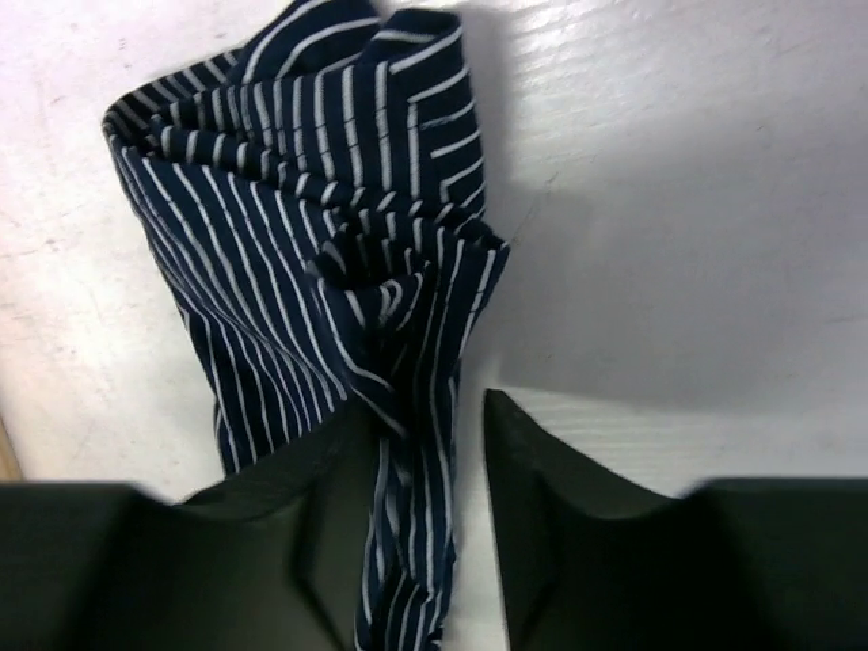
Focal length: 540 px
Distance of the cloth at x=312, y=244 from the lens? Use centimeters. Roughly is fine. 13 cm
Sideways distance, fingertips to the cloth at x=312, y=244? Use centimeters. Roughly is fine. 3 cm to the left
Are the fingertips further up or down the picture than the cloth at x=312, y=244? down
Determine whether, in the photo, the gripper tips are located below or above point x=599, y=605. above
